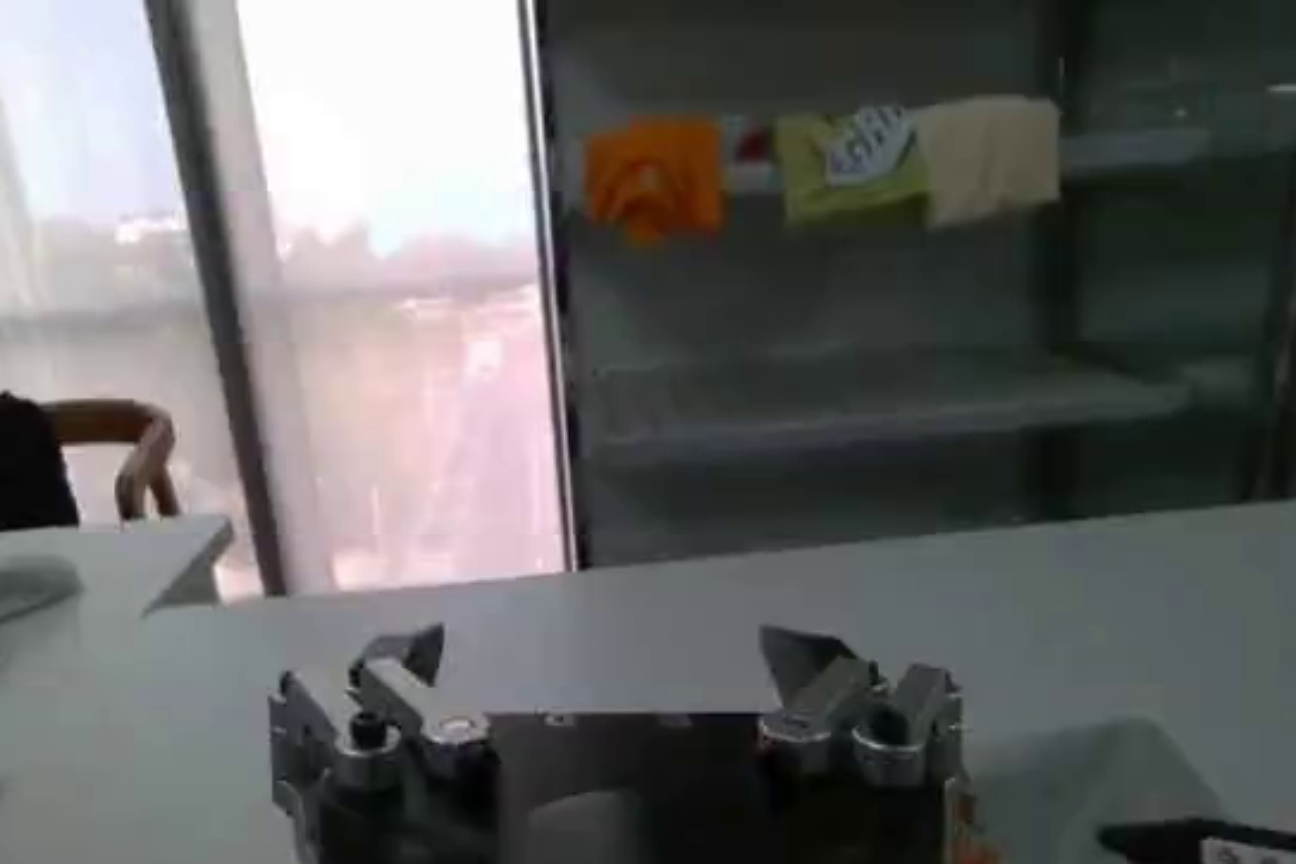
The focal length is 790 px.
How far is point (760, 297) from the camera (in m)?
1.47
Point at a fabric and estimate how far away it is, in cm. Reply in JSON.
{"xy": [657, 161], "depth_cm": 102.9}
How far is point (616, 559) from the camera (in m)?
1.58
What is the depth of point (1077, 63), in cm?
135.0
